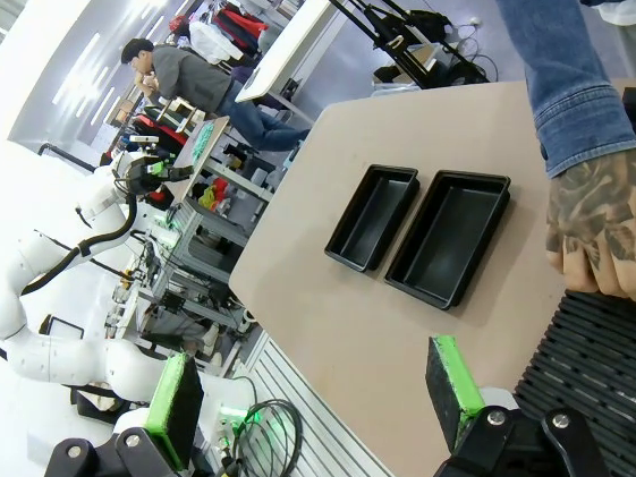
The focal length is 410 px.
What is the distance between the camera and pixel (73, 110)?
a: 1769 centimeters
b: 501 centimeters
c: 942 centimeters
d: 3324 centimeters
b
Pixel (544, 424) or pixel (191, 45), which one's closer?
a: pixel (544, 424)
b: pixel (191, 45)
a
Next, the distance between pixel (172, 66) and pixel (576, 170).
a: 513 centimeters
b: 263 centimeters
b
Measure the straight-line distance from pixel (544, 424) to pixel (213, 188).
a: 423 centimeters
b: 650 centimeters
a
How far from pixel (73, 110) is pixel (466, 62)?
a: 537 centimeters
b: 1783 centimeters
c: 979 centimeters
a
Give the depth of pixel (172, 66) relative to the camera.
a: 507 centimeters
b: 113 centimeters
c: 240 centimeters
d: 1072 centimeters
c
